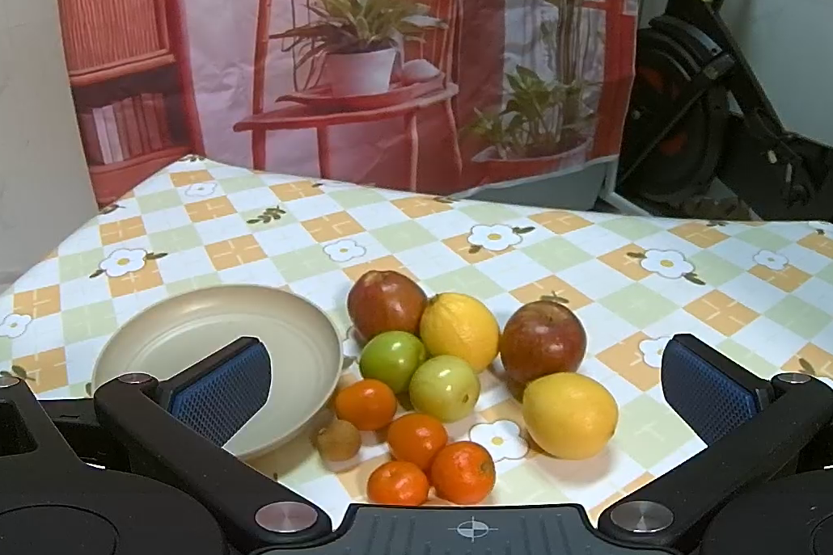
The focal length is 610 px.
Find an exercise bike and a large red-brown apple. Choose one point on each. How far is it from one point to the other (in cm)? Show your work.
Exercise bike: pixel (702, 124), depth ≈ 142.5 cm
Large red-brown apple: pixel (544, 339), depth ≈ 41.0 cm
Gap across the image ≈ 60.7 cm
Depth gap = 142.5 - 41.0 = 101.5 cm
Distance = √(gap across the image² + depth gap²) = √(60.7² + 101.5²) = 118.3 cm
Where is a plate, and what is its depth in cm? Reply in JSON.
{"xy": [180, 328], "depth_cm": 46.0}
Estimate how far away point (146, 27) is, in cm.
85.8
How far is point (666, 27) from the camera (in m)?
1.443
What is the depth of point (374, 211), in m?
0.682
